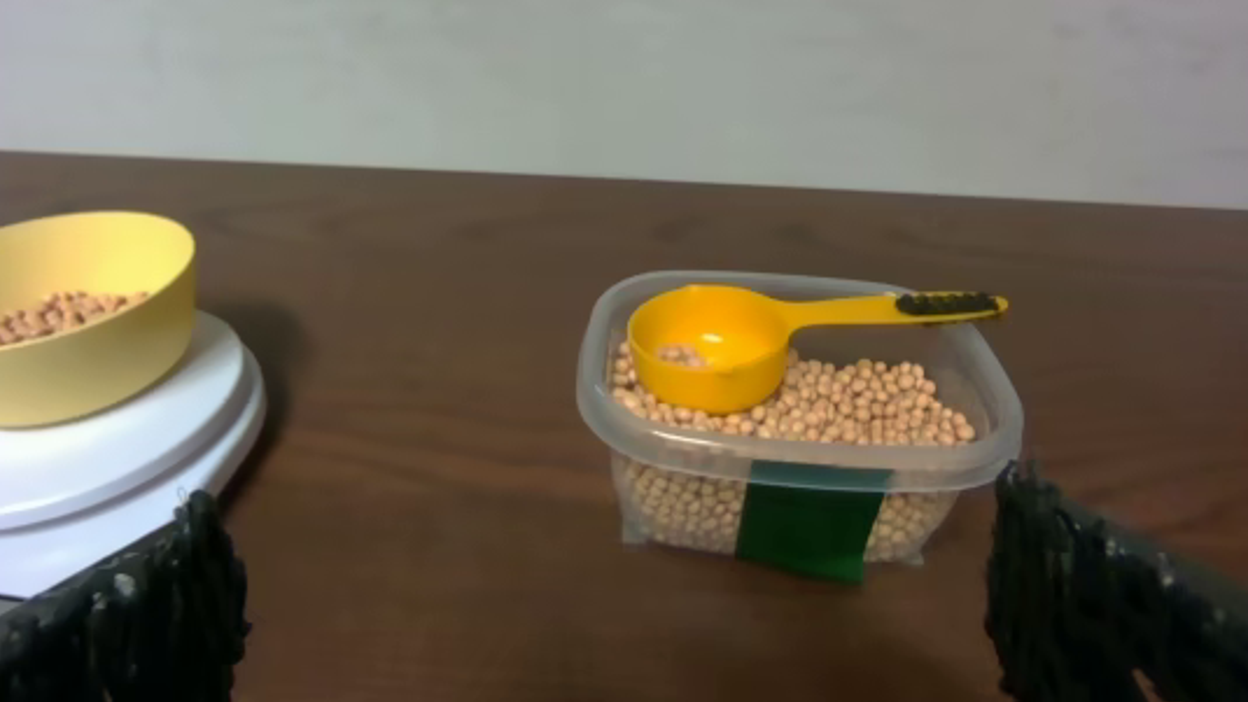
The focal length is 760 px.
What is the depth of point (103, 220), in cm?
35.4
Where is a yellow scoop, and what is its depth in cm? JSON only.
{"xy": [724, 325], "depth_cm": 32.5}
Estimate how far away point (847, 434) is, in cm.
28.1
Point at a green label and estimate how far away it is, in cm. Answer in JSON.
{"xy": [805, 525], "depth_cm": 27.1}
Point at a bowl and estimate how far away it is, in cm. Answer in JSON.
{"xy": [45, 381], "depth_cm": 27.7}
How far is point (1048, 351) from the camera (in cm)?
41.4
